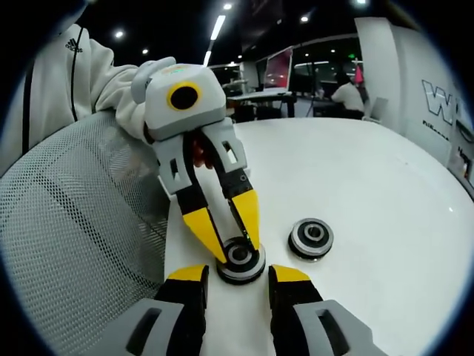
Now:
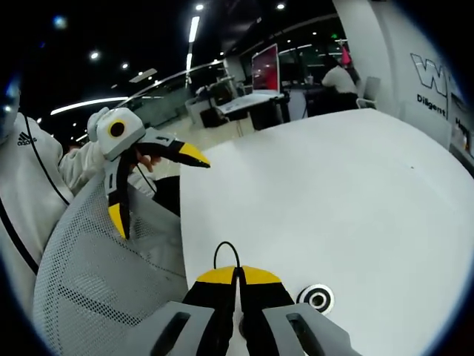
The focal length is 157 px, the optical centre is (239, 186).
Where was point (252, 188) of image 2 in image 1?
[251, 152]
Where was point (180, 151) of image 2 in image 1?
moved
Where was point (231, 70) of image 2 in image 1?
[246, 74]
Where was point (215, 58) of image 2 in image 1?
[233, 60]
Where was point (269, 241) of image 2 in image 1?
[263, 187]
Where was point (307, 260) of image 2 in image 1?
[301, 205]
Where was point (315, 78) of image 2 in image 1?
[326, 94]
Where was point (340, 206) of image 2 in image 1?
[334, 172]
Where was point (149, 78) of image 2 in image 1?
hidden
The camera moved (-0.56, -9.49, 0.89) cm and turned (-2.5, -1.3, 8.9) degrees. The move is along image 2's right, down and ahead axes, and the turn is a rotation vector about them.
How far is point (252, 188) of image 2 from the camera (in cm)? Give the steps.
Same point in image 1: (251, 152)
Lens distortion: small
Corrected for the turn = (251, 152) rotated by (2.5, 1.3, -8.9) degrees = (249, 143)
Shift in y = 143 - 188 = -45 px
Pixels from centre = 143 - 186 = -43 px
Depth = (focal length · move down - pixels from centre · move ahead) / shift = (157 · (-9.49) - (-43) · 0.89) / (-45) = (-1489.93 - (-38.27)) / (-45) = -1451.66 / (-45) = 32.3 cm
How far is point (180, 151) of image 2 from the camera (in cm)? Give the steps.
Same point in image 1: it moved, so can't triangulate
Depth ≈ 19.2 cm
